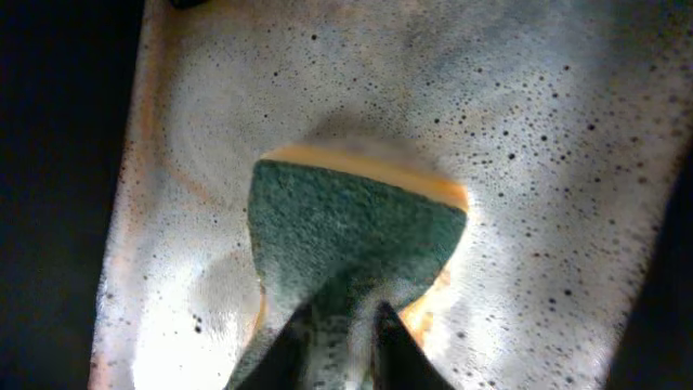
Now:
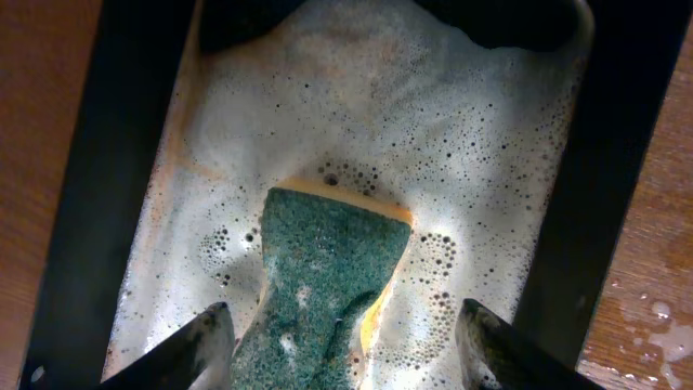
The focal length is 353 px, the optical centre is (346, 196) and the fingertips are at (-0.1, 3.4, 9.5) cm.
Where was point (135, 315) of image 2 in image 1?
[121, 322]
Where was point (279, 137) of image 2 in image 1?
[279, 120]
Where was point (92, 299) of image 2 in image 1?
[62, 308]
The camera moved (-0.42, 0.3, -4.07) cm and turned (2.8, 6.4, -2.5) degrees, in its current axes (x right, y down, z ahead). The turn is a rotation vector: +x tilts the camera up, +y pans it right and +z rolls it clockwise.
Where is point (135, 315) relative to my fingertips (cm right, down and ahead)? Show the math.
Match in image 1: (121, 322)
Lens distortion: small
Without the rotation = (121, 322) rotated by (-2.8, -6.4, 2.5) degrees = (49, 342)
Disparity in x = 49 - 135 = -86 px
Pixels from centre = 49 - 346 = -297 px
Depth = (focal length · move right - pixels from centre · move ahead) / disparity = (353 · (-0.42) - (-297) · (-4.07)) / (-86) = (-148.26 - 1208.79) / (-86) = -1357.05 / (-86) = 15.8 cm
Right of the camera ≈ -9.6 cm
Down from the camera ≈ 5.4 cm
Offset = (right, down, depth) - fingertips = (-9.6, 5.4, 15.8) - (-0.1, 3.4, 9.5) = (-9.5, 2.0, 6.3) cm
If I closed now, would that point be between the fingertips? no
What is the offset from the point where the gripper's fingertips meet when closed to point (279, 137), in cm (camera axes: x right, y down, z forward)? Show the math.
Match in image 1: (279, 120)
Lens distortion: small
Without the rotation = (279, 120) rotated by (-2.8, -6.4, 2.5) degrees = (241, 132)
Disparity in x = 241 - 279 = -38 px
Pixels from centre = 241 - 346 = -105 px
Depth = (focal length · move right - pixels from centre · move ahead) / disparity = (353 · (-0.42) - (-105) · (-4.07)) / (-38) = (-148.26 - 427.35) / (-38) = -575.61 / (-38) = 15.1 cm
Right of the camera = (x - centre x) · depth / focal length = (279 - 346) · 15.1 / 353 = -2.9 cm
Down from the camera = (y - centre y) · depth / focal length = (137 - 196) · 15.1 / 353 = -2.5 cm
Offset = (right, down, depth) - fingertips = (-2.9, -2.5, 15.1) - (-0.1, 3.4, 9.5) = (-2.8, -5.9, 5.6) cm
If I closed now, would that point be between the fingertips? no
